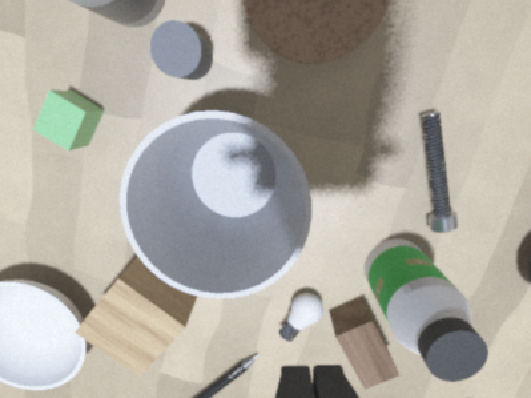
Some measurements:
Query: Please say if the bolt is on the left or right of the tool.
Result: From what I can see, right.
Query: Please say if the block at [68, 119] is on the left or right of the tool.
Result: From what I can see, left.
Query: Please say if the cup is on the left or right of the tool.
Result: From what I can see, left.
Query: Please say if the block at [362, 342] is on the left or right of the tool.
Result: From what I can see, right.
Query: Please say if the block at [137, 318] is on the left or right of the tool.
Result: From what I can see, left.
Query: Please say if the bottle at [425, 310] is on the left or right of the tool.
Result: From what I can see, right.
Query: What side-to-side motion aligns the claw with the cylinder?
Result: 5.9 centimeters to the left, more or less.
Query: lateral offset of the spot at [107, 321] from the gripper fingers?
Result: Something like 11.8 centimeters to the left.
